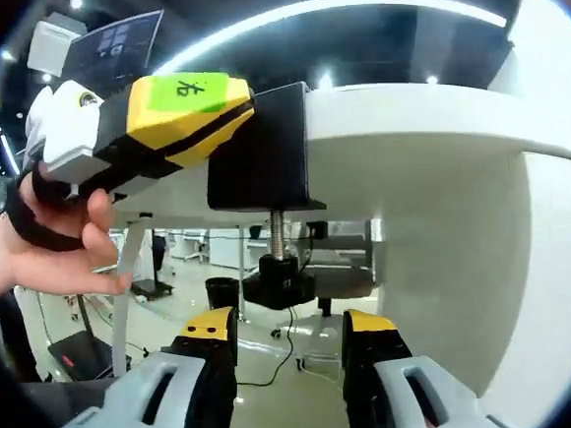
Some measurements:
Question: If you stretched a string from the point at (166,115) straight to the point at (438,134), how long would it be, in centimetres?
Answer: 10.1 centimetres

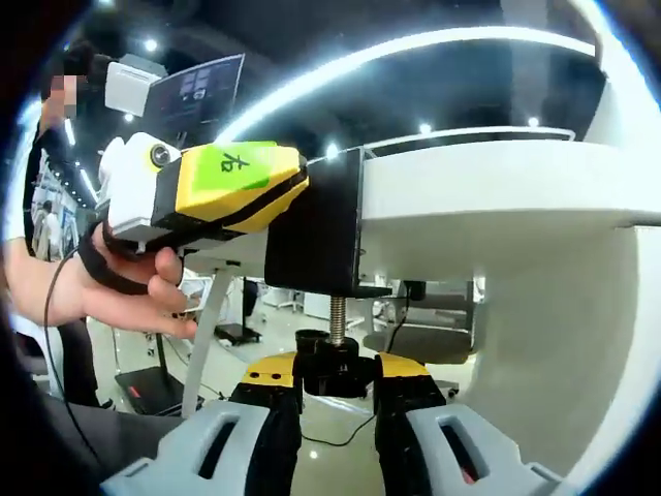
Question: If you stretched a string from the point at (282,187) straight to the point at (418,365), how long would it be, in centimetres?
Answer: 9.5 centimetres

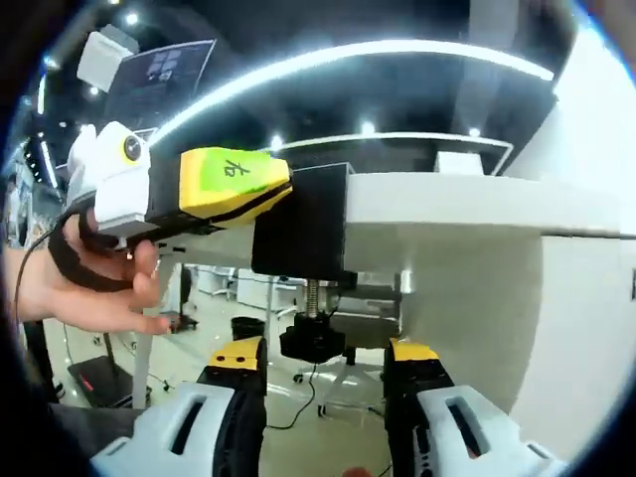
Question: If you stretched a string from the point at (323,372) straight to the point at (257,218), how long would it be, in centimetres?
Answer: 125.9 centimetres

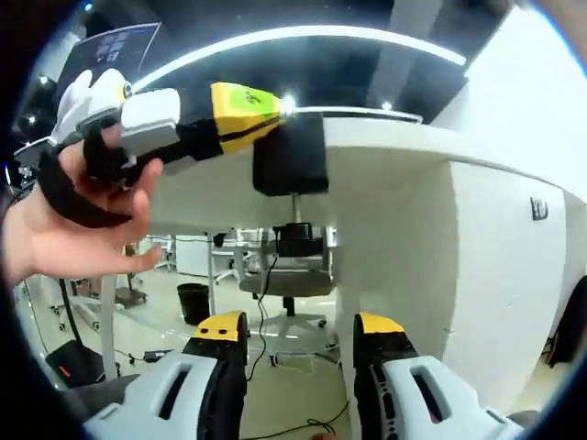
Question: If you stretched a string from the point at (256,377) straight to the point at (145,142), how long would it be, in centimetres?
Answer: 97.9 centimetres

